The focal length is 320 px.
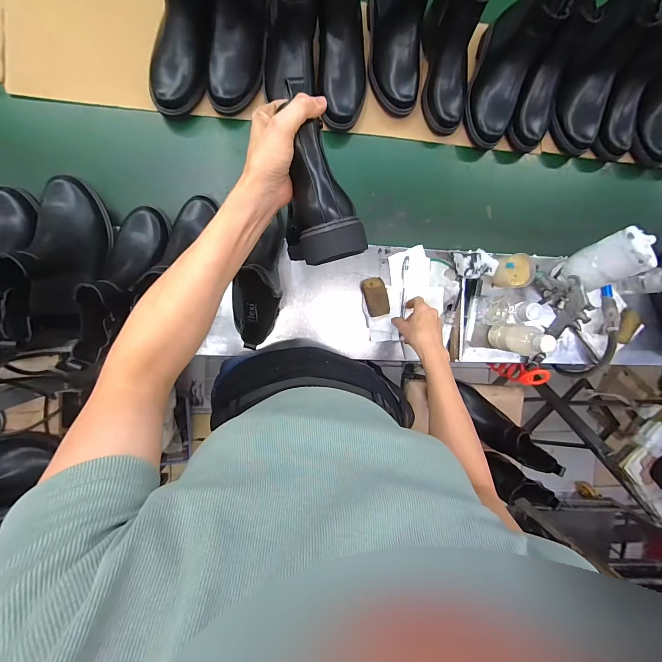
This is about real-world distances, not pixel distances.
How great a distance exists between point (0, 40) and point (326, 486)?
88.1 centimetres

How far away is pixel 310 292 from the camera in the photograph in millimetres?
632

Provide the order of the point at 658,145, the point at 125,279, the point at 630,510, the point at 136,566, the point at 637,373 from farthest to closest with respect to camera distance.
the point at 637,373 > the point at 630,510 > the point at 658,145 > the point at 125,279 > the point at 136,566

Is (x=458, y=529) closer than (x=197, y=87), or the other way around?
(x=458, y=529)

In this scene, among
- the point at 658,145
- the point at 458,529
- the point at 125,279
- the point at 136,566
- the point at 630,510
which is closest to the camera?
the point at 136,566

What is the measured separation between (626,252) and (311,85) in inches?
24.84

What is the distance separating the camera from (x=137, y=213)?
53.0cm

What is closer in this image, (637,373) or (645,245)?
(645,245)

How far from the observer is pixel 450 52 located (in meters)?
0.57

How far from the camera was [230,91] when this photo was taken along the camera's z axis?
0.59 m

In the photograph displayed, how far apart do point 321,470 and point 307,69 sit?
2.169 feet

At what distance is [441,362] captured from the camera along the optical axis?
0.51 m

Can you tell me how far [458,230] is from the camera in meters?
0.70

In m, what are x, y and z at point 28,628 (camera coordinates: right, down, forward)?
(-0.128, 0.126, 0.136)

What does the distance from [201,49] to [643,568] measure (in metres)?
1.80

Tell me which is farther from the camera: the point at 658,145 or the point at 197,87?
the point at 658,145

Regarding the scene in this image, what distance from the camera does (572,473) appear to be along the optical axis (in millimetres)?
1587

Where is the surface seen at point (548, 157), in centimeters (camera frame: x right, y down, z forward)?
(48.9, -39.2, 72.6)

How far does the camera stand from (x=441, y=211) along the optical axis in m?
0.69

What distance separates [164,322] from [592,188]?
95.6 cm

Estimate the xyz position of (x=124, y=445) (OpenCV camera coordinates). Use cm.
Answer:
(-15.1, 8.3, 23.4)

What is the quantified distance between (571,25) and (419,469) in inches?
30.08

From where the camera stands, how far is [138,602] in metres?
0.15
